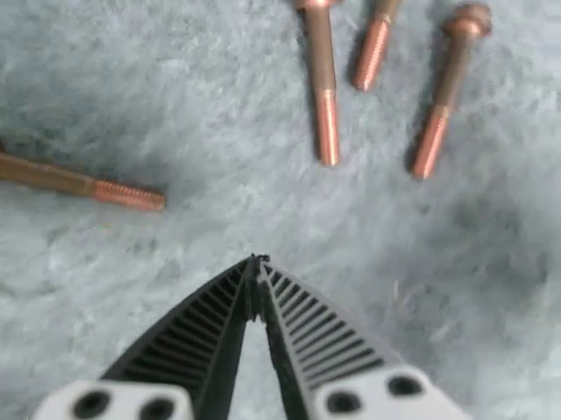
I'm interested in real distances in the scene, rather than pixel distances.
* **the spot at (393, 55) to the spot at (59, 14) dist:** 14.1 centimeters
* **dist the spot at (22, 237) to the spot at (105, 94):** 6.8 centimeters
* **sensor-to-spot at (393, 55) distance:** 17.8 centimeters
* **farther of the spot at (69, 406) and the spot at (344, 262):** the spot at (344, 262)
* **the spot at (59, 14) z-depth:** 16.0 centimeters
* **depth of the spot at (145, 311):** 17.0 centimeters
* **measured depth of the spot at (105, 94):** 16.4 centimeters
